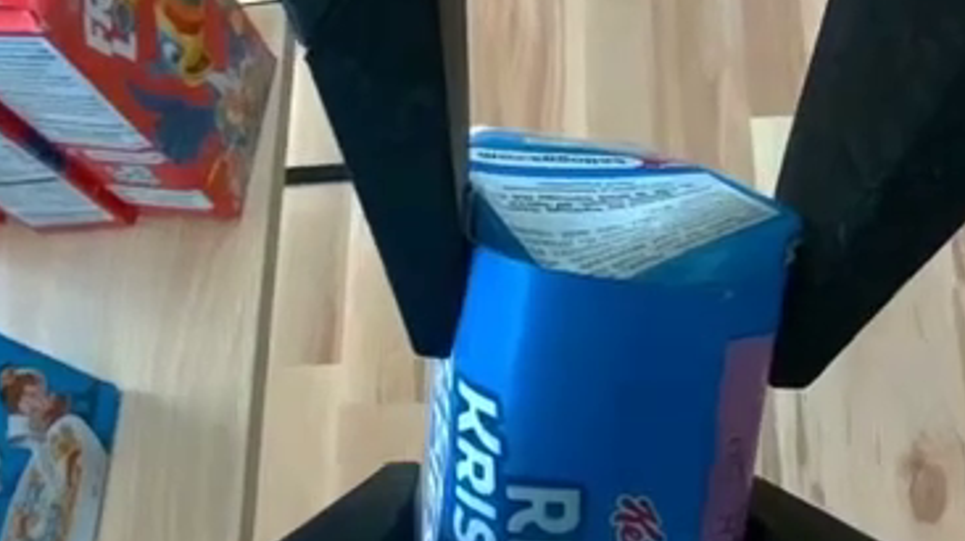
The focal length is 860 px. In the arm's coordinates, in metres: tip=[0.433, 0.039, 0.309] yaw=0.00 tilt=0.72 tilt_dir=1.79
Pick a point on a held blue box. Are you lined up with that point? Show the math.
Held blue box: at (581, 537)
Spot straight below the gripper: (572, 504)
Error right in the picture ≈ 0.004 m
Error up in the picture ≈ -0.008 m
Picture right, in the arm's axes = (cos(yaw), sin(yaw)) = (cos(0.00), sin(0.00)) = (1.000, 0.000)
Picture up, in the arm's axes = (-sin(yaw), cos(yaw)) = (0.000, 1.000)
Move = error right × picture right + error up × picture up = 0.004 × (1.000, 0.000) + (-0.008) × (0.000, 1.000) = (0.004, -0.008) m
Goal = tip + move = (0.433, 0.039) + (0.004, -0.008) = (0.437, 0.031) m
Length of the move = √(0.004² + (-0.008)²) = 0.009 m
Lined up (within 0.02 m)? 0.009 < 0.02, so yes
